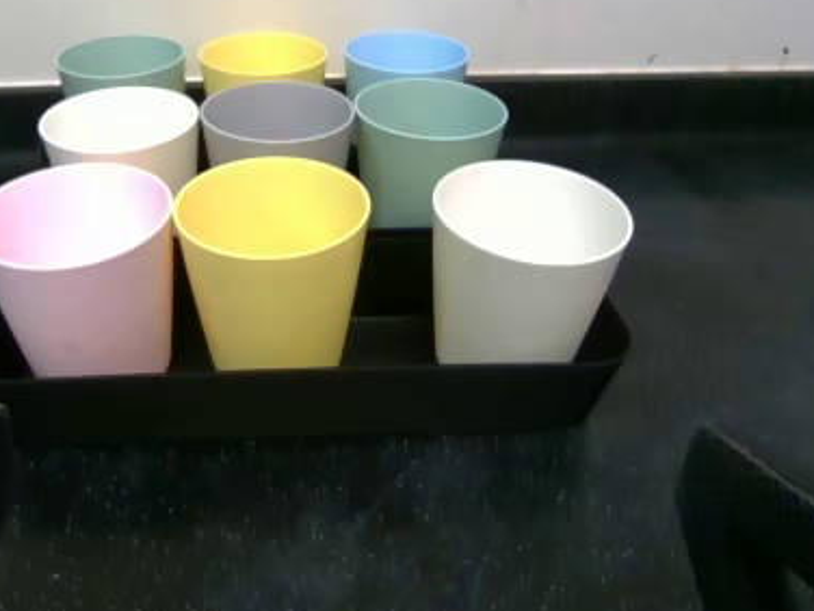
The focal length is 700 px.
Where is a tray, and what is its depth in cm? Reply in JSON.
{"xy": [291, 401], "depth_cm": 27.3}
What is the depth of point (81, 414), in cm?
27.3
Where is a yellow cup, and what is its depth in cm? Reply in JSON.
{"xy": [271, 258], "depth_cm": 24.3}
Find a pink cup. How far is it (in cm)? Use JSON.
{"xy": [72, 269], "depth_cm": 23.7}
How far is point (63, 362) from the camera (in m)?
0.27
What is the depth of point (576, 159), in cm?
50.3
